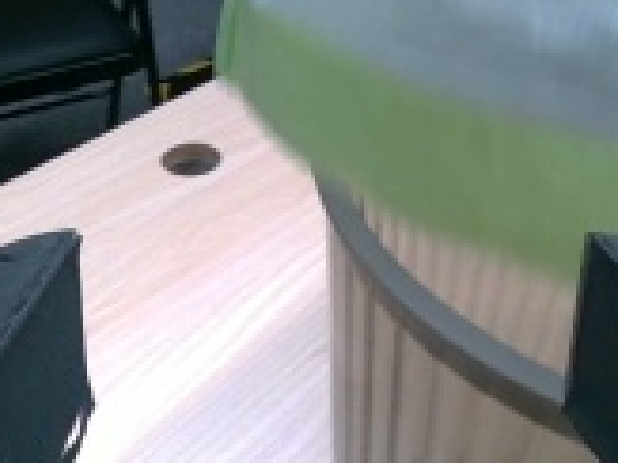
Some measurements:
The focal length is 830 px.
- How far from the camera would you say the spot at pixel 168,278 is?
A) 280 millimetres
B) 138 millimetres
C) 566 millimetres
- C
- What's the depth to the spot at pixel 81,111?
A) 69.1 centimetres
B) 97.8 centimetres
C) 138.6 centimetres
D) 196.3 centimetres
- D
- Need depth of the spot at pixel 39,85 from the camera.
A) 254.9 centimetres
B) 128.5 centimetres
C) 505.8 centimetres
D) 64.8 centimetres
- B
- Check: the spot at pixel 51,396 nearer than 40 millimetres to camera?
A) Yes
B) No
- B
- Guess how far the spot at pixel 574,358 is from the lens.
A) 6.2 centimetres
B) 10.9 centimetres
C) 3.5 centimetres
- B
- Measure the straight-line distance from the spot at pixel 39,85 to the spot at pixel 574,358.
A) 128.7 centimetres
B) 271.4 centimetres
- A
